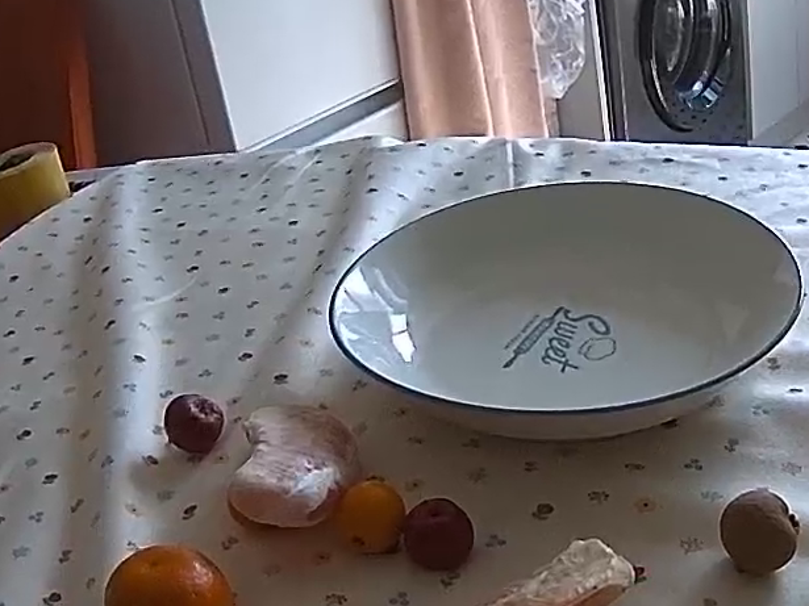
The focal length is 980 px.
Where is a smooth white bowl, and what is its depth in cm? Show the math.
Position in the image: (557, 310)
Endpoints: (331, 329), (801, 293)
Size in pixels = sqrt((801 - 331)**2 + (329 - 293)**2) = 471 px
Actual size ~ 20.3 cm
Depth = focal length * actual size / size in pixels = 980 * 20.3 / 471 = 42.2 cm
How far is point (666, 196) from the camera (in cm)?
48.2
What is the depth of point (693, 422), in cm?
38.8
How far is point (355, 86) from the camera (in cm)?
137.3
